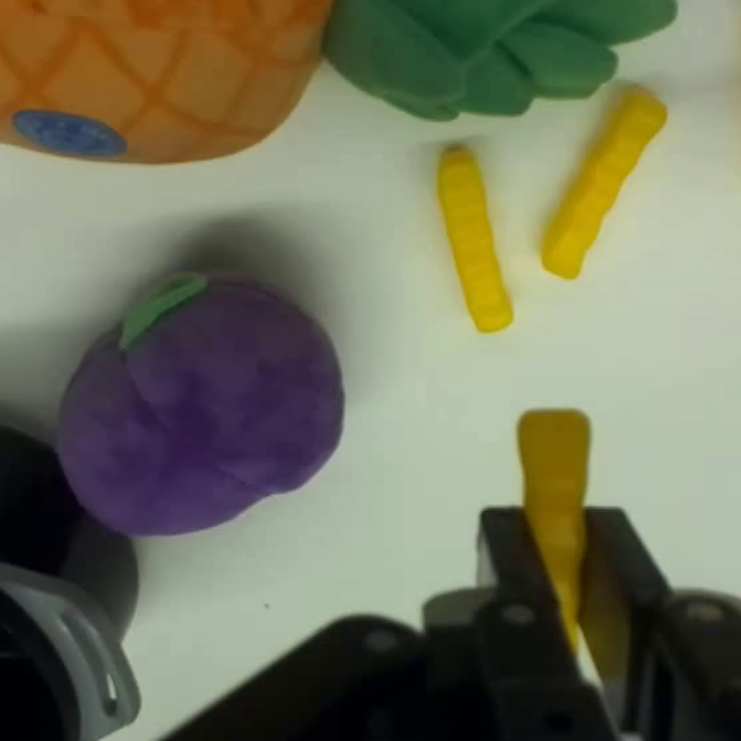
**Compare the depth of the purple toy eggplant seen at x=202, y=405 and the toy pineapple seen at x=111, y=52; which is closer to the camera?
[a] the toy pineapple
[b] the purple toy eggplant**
a

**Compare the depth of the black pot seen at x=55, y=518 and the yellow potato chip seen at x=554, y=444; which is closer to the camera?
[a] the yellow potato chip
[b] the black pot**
a

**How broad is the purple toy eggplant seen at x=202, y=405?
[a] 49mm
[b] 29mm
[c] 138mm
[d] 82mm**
d

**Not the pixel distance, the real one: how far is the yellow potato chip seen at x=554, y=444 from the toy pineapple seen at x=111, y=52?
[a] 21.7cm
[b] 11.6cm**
b

